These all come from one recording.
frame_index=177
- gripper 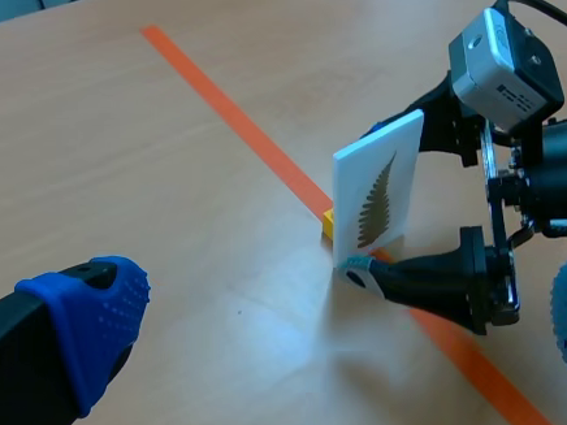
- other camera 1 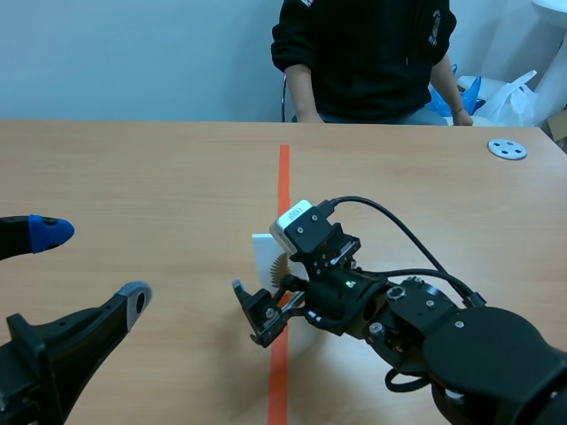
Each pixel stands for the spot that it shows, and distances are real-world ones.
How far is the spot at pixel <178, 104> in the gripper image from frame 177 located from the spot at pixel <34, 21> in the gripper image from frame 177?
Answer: 8.5 inches.
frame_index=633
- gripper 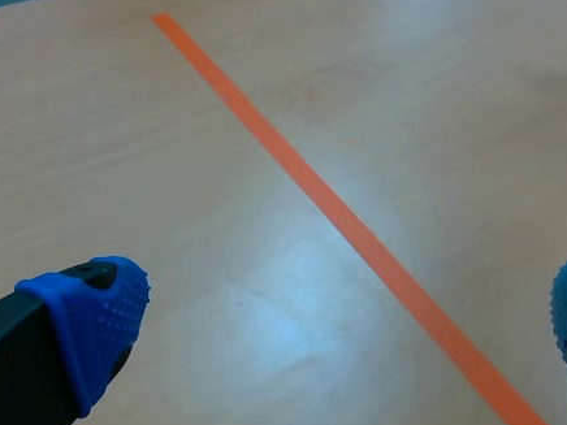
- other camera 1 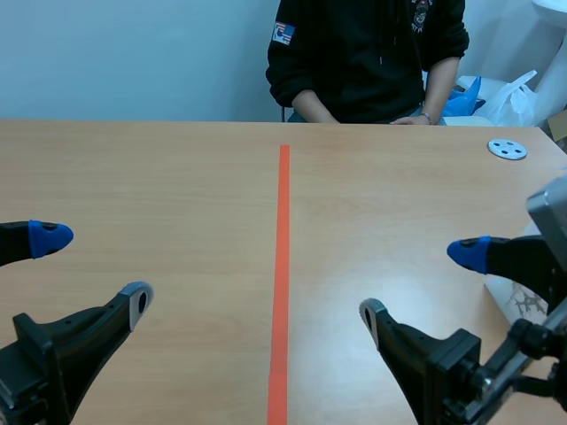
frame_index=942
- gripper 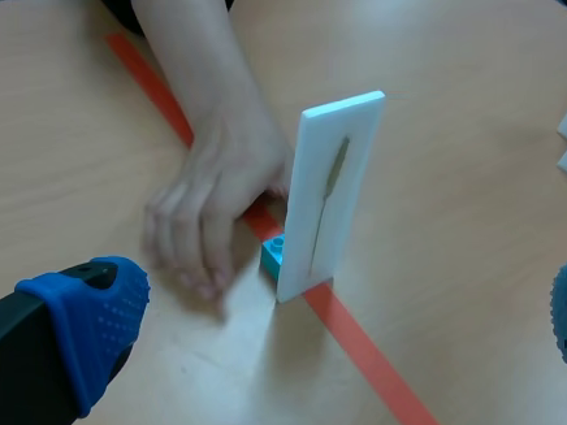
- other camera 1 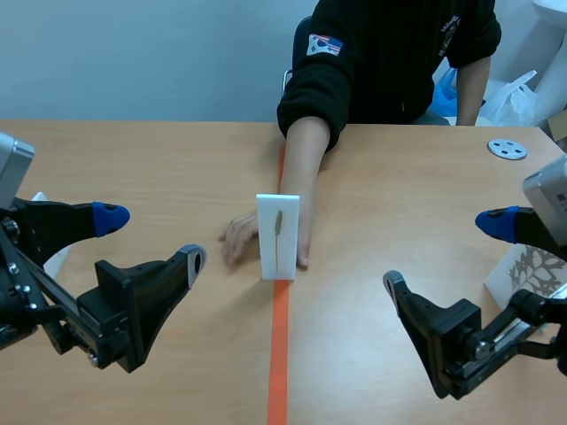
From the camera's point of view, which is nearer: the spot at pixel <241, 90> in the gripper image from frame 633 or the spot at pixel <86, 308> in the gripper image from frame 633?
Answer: The spot at pixel <86, 308> in the gripper image from frame 633.
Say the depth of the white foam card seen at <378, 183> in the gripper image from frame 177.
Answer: 12.0 inches.
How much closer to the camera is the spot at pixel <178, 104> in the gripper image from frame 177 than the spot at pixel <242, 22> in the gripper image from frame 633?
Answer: 2.8 inches.
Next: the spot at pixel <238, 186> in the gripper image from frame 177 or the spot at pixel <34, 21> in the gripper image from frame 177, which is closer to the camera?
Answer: The spot at pixel <238, 186> in the gripper image from frame 177.
